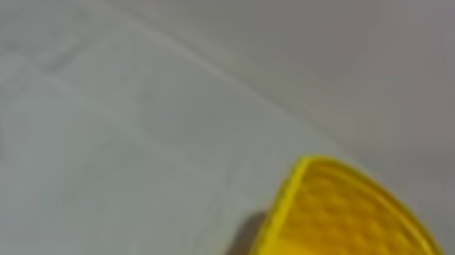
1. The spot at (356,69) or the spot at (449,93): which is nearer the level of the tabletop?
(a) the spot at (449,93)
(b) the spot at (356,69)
(b)
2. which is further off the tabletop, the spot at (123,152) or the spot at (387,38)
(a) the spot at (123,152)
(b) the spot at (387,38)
(b)
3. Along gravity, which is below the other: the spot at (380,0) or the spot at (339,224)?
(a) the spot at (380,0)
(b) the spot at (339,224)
(b)
